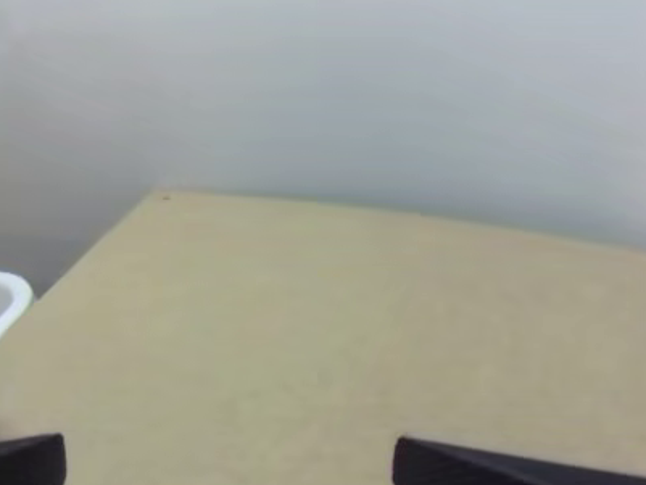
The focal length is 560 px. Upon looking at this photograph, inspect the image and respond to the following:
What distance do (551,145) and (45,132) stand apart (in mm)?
565

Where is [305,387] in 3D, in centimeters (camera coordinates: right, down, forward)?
(-0.9, 8.4, 31.7)

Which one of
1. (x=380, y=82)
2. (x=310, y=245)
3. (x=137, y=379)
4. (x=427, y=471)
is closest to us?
(x=427, y=471)

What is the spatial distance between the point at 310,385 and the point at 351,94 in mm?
338

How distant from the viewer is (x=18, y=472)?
0.241ft

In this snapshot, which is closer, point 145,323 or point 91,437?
point 91,437

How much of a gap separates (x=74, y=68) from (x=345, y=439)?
19.17 inches

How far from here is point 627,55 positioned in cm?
51.8

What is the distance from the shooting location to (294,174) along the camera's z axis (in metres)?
0.595

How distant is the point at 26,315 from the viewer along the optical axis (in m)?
0.359

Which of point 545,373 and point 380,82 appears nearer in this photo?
point 545,373

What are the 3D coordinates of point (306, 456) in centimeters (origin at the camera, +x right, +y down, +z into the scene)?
(-0.6, 10.8, 26.7)

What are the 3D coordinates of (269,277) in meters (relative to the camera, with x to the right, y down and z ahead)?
(-0.041, 0.028, 0.432)

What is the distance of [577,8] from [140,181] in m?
0.514

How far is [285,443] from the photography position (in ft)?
0.898

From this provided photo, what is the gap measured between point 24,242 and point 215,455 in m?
0.511

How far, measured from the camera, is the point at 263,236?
0.503 m

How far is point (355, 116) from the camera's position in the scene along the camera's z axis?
0.567 m

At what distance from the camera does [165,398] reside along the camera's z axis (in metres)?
0.296

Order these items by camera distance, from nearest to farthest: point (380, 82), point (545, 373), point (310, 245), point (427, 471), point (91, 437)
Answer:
point (427, 471) < point (91, 437) < point (545, 373) < point (310, 245) < point (380, 82)

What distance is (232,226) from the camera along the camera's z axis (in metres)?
0.517

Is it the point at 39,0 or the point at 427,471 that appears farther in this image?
the point at 39,0

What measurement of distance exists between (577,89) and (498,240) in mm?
191
